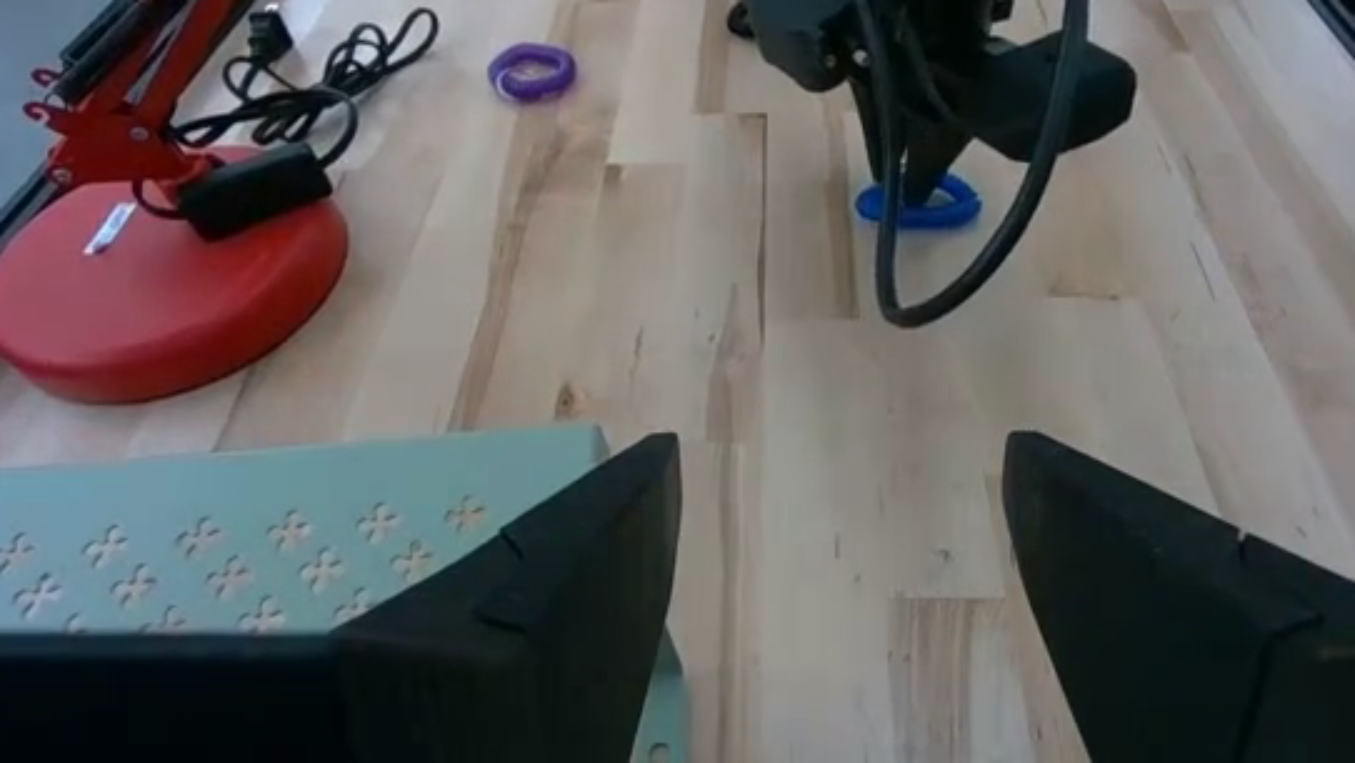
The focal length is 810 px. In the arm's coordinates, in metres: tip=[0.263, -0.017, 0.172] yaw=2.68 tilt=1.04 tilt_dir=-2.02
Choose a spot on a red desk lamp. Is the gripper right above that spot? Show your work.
Red desk lamp: at (171, 271)
Where the gripper would land: below the picture
Gap right in the picture ≈ -0.286 m
Gap up in the picture ≈ 0.193 m
Picture right, in the arm's axes = (cos(yaw), sin(yaw)) = (cos(2.68), sin(2.68)) = (-0.895, 0.445)
Picture up, in the arm's axes = (-sin(yaw), cos(yaw)) = (-0.445, -0.895)
Move = gap right · picture right + gap up · picture up = -0.286 · (-0.895, 0.445) + 0.193 · (-0.445, -0.895) = (0.170, -0.300) m
Target = tip + move = (0.263, -0.017) + (0.170, -0.300) = (0.433, -0.317) m
Distance to move = √(0.170² + (-0.300)²) = 0.345 m
Lined up (within 0.02 m)? 0.345 ≥ 0.02, so no
